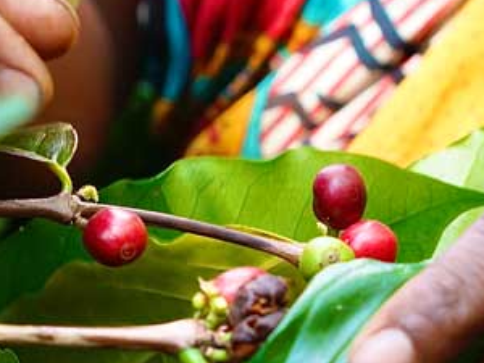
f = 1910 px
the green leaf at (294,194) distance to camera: 464 millimeters
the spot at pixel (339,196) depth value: 418 millimeters
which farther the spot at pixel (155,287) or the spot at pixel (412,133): The spot at pixel (412,133)
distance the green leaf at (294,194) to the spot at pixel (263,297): 86 millimeters
